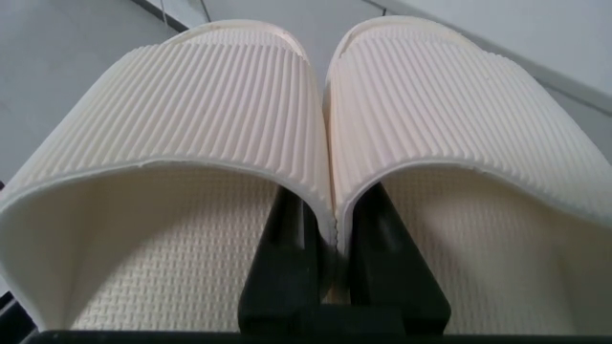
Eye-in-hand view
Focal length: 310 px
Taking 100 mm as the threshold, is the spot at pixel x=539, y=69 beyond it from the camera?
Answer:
yep
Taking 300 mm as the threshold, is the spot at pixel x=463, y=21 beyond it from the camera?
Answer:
nope
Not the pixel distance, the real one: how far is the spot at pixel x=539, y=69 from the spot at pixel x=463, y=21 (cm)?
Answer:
6.3
